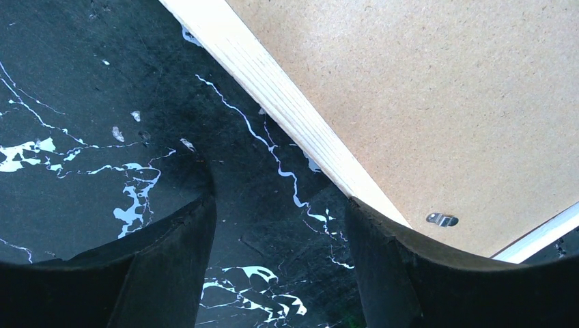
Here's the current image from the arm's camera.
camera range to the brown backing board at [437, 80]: 13.8 centimeters
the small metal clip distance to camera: 18.9 centimeters
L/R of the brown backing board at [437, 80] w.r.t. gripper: Right
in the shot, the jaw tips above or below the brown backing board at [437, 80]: Below
